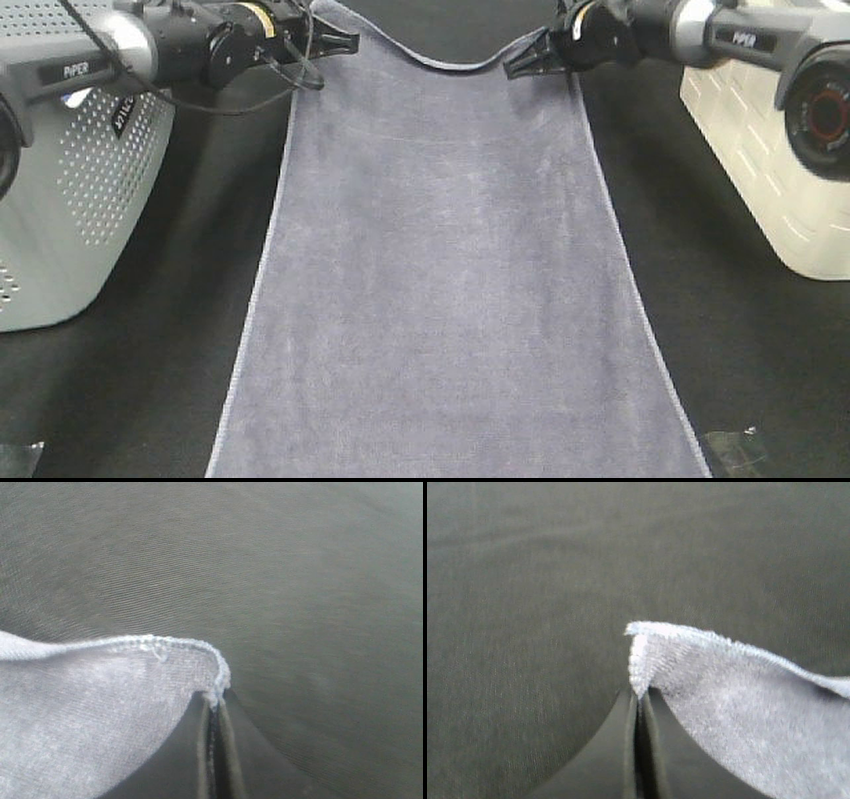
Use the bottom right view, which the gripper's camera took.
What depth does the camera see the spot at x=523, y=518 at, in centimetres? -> about 42.9 cm
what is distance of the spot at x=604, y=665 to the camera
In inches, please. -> about 9.8 in
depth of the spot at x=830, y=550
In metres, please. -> about 0.360 m
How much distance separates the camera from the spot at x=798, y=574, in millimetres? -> about 329 mm
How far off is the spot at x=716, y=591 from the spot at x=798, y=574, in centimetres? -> about 9.1 cm
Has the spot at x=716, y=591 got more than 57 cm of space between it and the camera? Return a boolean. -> false
